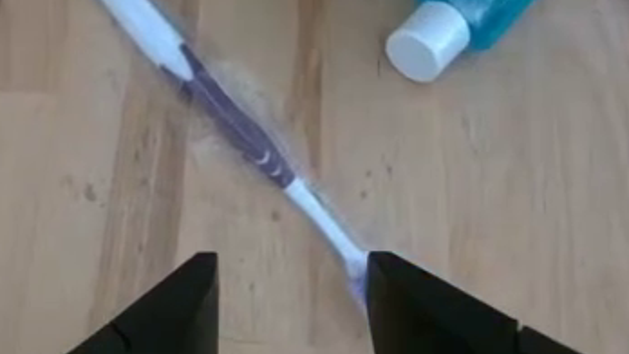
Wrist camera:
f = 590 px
Prompt: distance from the wrapped purple-handled toothbrush at <206, 102> to the point at <394, 338>?
Response: About 132 millimetres.

Prompt: How far away does the wrapped purple-handled toothbrush at <206, 102> sit from the point where this was shot?
Response: About 203 millimetres.

Prompt: How much distance separates the camera from the point at <140, 206>?
Response: About 189 millimetres.

